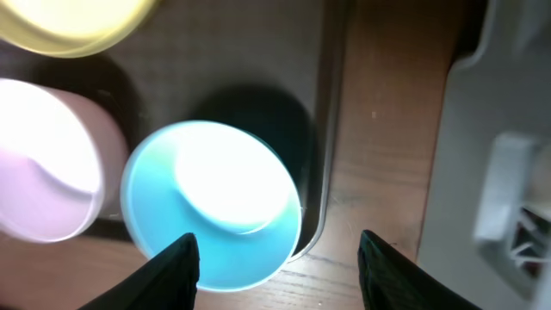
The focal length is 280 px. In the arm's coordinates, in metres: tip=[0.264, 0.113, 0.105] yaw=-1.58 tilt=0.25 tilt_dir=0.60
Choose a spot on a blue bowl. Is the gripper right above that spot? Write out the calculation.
Blue bowl: pixel (244, 257)
Going straight down, the gripper lands at: (292, 184)
Gap right in the image ≈ -0.036 m
Gap up in the image ≈ -0.067 m
Image right, in the arm's axes = (cos(yaw), sin(yaw)) = (cos(-1.58), sin(-1.58)) = (-0.009, -1.000)
Image up, in the arm's axes = (-sin(yaw), cos(yaw)) = (1.000, -0.009)
Move = gap right × image right + gap up × image up = -0.036 × (-0.009, -1.000) + (-0.067) × (1.000, -0.009) = (-0.067, 0.037) m
Target = tip + move = (0.264, 0.113) + (-0.067, 0.037) = (0.197, 0.150) m
Distance to move = √((-0.067)² + 0.037²) = 0.077 m
Lined up (within 0.02 m)? 0.077 ≥ 0.02, so no
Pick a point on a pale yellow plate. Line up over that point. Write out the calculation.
Pale yellow plate: pixel (60, 28)
Going straight down, the gripper lands at: (292, 184)
Gap right in the image ≈ -0.180 m
Gap up in the image ≈ 0.100 m
Image right, in the arm's axes = (cos(yaw), sin(yaw)) = (cos(-1.58), sin(-1.58)) = (-0.009, -1.000)
Image up, in the arm's axes = (-sin(yaw), cos(yaw)) = (1.000, -0.009)
Move = gap right × image right + gap up × image up = -0.180 × (-0.009, -1.000) + 0.100 × (1.000, -0.009) = (0.102, 0.179) m
Target = tip + move = (0.264, 0.113) + (0.102, 0.179) = (0.366, 0.292) m
Distance to move = √(0.102² + 0.179²) = 0.206 m
Already lined up (within 0.02 m)? 0.206 ≥ 0.02, so no
